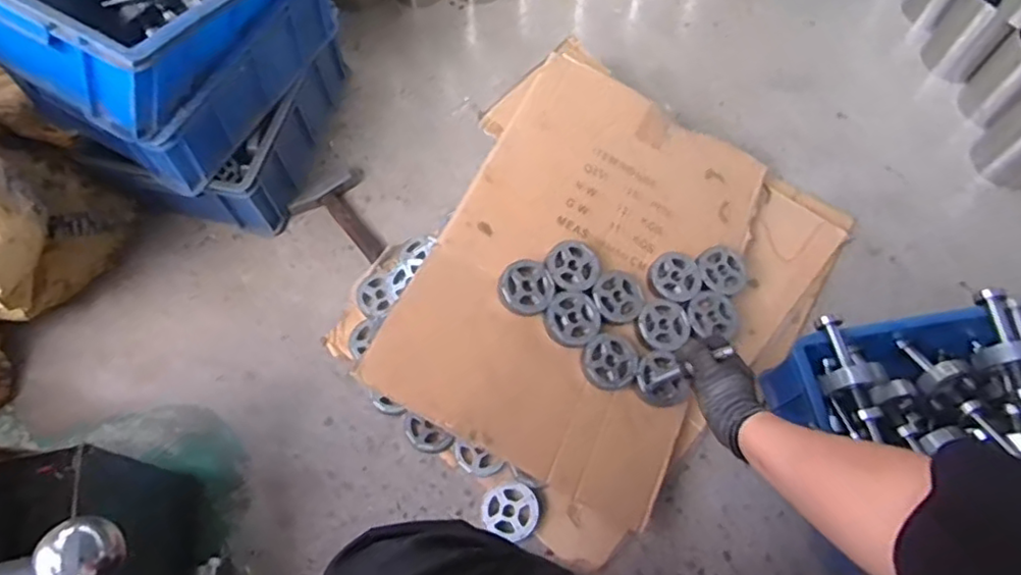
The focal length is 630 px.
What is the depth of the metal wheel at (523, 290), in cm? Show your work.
Endpoints: (497, 287), (555, 287)
Physical size ≈ 8.2 cm
Size in pixels = 555 − 497 = 58 px
Distance from the camera = focal length × physical size / size in pixels = 630 × 8.2 / 58 = 89.1 cm
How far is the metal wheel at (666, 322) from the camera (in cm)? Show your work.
Endpoints: (636, 327), (690, 327)
Physical size ≈ 7.9 cm
Size in pixels = 690 − 636 = 54 px
Distance from the camera = focal length × physical size / size in pixels = 630 × 7.9 / 54 = 92.2 cm
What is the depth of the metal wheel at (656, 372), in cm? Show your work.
Endpoints: (663, 351), (663, 407)
Physical size ≈ 7.9 cm
Size in pixels = 407 − 351 = 56 px
Distance from the camera = focal length × physical size / size in pixels = 630 × 7.9 / 56 = 88.9 cm
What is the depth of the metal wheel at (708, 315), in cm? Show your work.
Endpoints: (686, 315), (738, 315)
Physical size ≈ 7.7 cm
Size in pixels = 738 − 686 = 52 px
Distance from the camera = focal length × physical size / size in pixels = 630 × 7.7 / 52 = 93.3 cm
